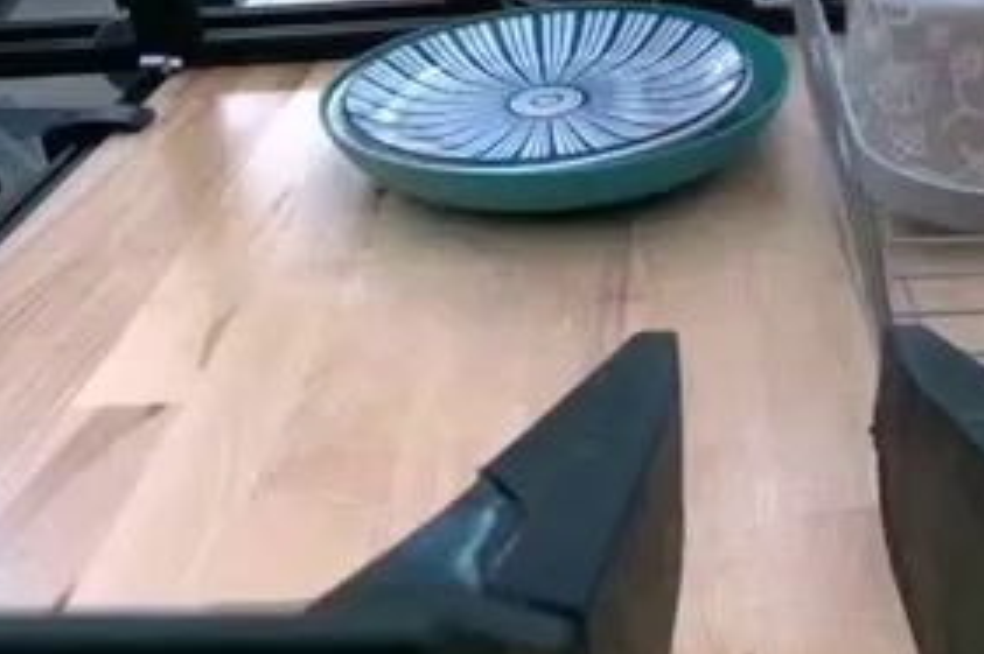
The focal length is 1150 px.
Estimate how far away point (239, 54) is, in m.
0.80
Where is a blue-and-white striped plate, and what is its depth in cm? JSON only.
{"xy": [565, 85], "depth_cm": 63.6}
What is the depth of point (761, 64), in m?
0.60
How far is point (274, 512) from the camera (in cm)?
38.7
